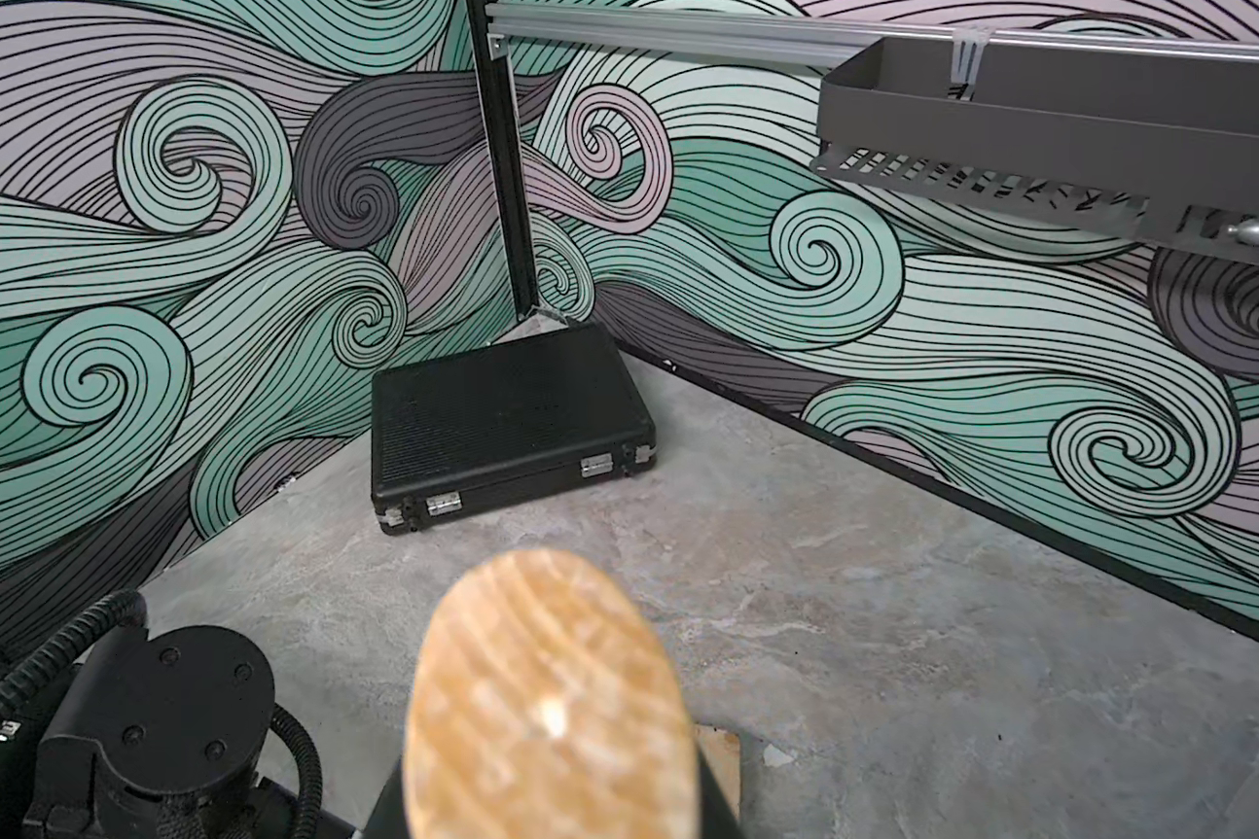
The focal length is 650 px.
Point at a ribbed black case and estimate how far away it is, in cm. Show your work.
Pixel: (514, 421)
Edges: (372, 456), (636, 390)
Size in pixels = sqrt((636 - 372)^2 + (456 - 390)^2) = 272 px
Actual size: about 29.8 cm
Depth = focal length * actual size / size in pixels = 650 * 29.8 / 272 = 71.2 cm
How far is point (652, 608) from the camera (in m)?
0.596
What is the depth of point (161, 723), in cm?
23.9
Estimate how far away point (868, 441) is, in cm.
72.8
